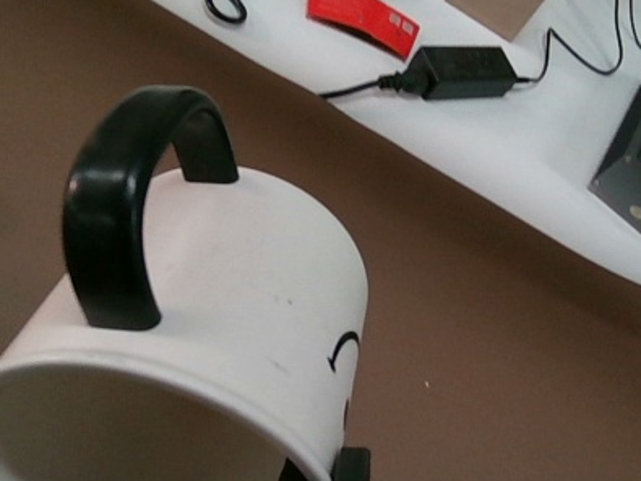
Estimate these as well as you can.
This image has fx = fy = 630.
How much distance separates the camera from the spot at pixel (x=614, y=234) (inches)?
approximately 24 inches
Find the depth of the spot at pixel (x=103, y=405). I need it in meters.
approximately 0.19 meters
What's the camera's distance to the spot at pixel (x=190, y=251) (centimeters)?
approximately 15 centimeters
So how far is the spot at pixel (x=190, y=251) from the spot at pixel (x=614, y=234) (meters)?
approximately 0.57 meters
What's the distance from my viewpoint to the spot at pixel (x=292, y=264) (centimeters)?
approximately 16 centimeters
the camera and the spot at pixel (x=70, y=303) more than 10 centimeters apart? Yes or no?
yes
